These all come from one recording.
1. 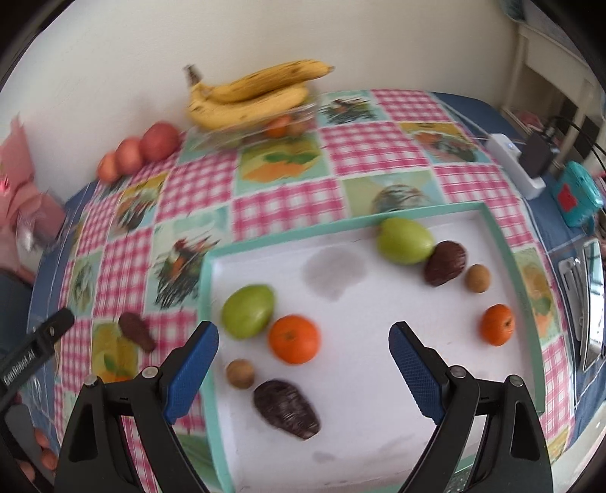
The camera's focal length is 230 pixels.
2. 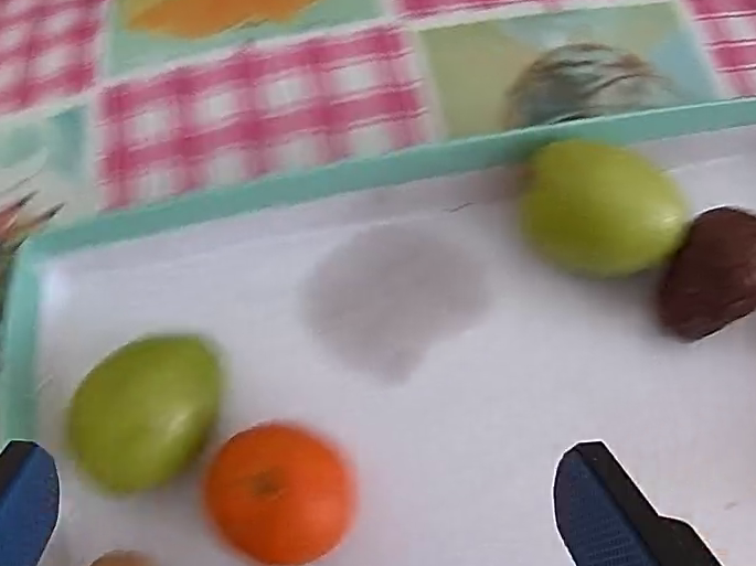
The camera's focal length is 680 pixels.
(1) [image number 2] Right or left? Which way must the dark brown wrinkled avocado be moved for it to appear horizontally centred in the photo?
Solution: Left.
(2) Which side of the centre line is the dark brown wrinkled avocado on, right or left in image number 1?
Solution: Right.
